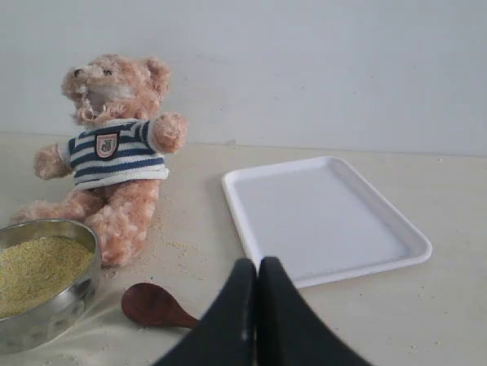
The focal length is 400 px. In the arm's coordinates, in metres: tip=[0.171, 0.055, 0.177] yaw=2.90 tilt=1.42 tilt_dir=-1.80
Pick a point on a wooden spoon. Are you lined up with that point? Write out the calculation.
Wooden spoon: at (151, 305)
Going straight down, the gripper lands: below the picture
Offset right in the picture: about -0.110 m
Offset up in the picture: about 0.182 m
Picture right, in the arm's axes = (cos(yaw), sin(yaw)) = (cos(2.90), sin(2.90)) = (-0.971, 0.239)
Picture up, in the arm's axes = (-sin(yaw), cos(yaw)) = (-0.239, -0.971)
Move = offset right * picture right + offset up * picture up = -0.110 * (-0.971, 0.239) + 0.182 * (-0.239, -0.971) = (0.063, -0.203) m
Goal = tip + move = (0.171, 0.055) + (0.063, -0.203) = (0.234, -0.148) m
Length of the move = sqrt(0.063^2 + (-0.203)^2) = 0.213 m
Lined up (within 0.02 m)? 0.213 >= 0.02, so no
